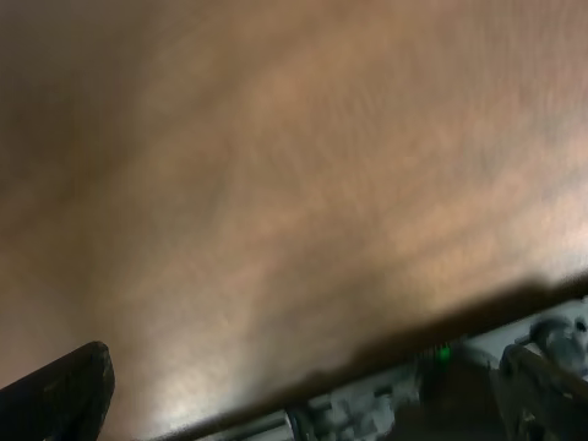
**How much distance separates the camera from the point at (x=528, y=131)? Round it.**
roughly 28 centimeters

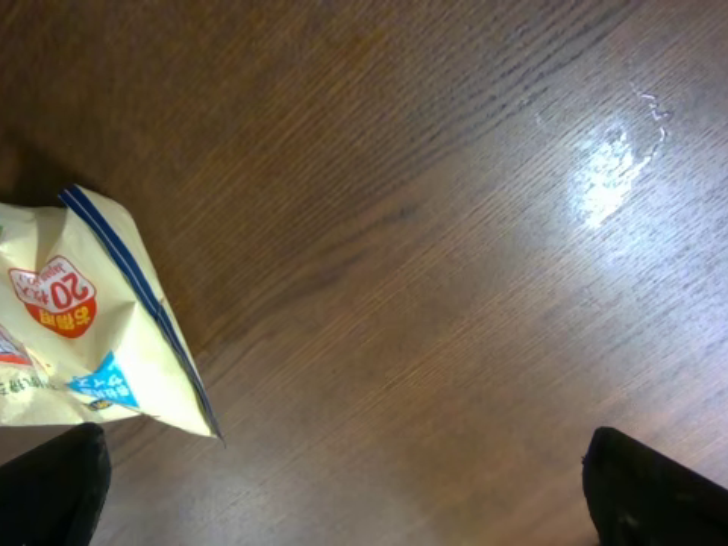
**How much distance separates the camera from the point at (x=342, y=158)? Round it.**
roughly 22 centimeters

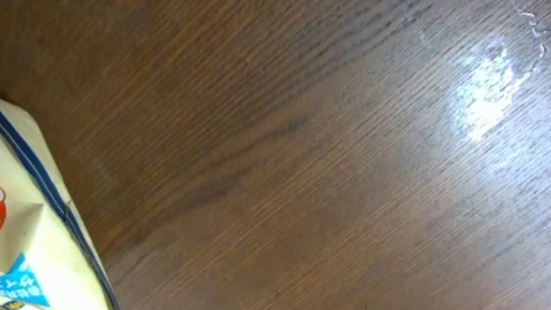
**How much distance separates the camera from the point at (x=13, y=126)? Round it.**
roughly 19 centimeters

